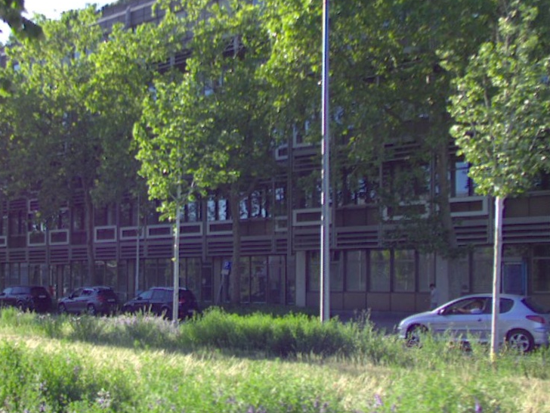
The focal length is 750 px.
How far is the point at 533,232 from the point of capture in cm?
3505

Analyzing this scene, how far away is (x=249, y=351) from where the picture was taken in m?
13.4

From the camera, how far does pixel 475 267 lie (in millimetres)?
36471

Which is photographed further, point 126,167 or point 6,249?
point 6,249

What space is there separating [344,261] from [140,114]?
2815 centimetres

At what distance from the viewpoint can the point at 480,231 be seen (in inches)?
1391

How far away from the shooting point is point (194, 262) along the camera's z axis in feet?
161

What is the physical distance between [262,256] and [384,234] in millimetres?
13748

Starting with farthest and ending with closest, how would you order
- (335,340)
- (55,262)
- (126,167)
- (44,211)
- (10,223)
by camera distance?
(10,223)
(55,262)
(44,211)
(126,167)
(335,340)

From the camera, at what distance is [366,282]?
3910 cm

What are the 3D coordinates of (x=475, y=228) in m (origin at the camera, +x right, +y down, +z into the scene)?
(8.78, 1.04, 36.36)

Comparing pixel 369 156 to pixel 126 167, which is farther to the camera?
pixel 126 167

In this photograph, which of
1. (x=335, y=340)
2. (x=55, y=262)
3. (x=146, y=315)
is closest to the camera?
(x=335, y=340)

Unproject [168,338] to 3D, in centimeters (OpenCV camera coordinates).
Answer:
(-216, 258, 1503)

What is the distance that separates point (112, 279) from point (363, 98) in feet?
139

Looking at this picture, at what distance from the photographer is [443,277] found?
37.0 m

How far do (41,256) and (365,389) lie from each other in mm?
49553

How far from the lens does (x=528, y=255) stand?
43.1m

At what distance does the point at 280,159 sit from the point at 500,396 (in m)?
36.3

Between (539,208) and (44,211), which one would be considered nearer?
(539,208)

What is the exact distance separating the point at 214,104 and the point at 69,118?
92.4 ft

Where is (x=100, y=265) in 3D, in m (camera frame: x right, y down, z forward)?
(-12.66, 4.11, 53.67)

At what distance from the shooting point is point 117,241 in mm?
50458
